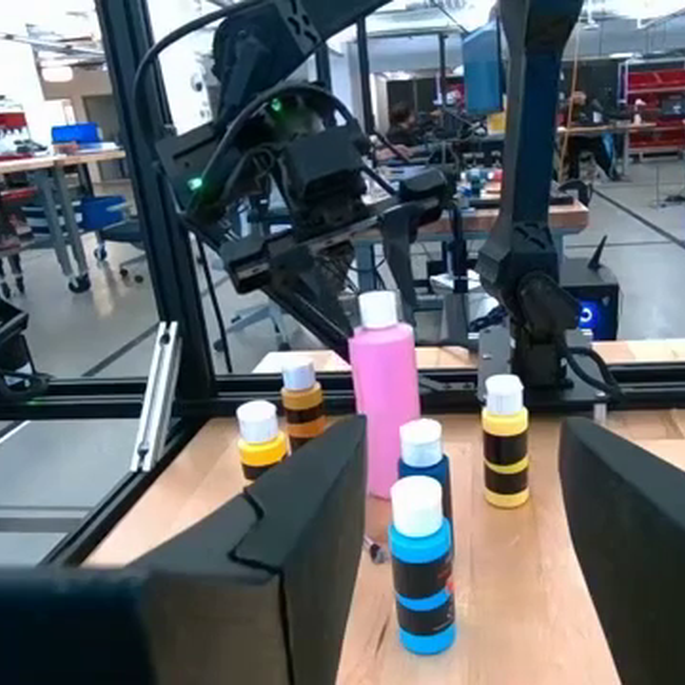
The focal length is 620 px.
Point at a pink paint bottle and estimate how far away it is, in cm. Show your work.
Location: (383, 341)
Opposite edges: (355, 397), (418, 390)
Size in pixels = √((418 − 355)² + (397 − 390)²) = 63 px
Actual size ≈ 4.7 cm
Depth = focal length × actual size / size in pixels = 620 × 4.7 / 63 = 46.3 cm
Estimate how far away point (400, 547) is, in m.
0.328
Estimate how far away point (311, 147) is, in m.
0.427
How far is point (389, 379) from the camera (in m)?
0.455
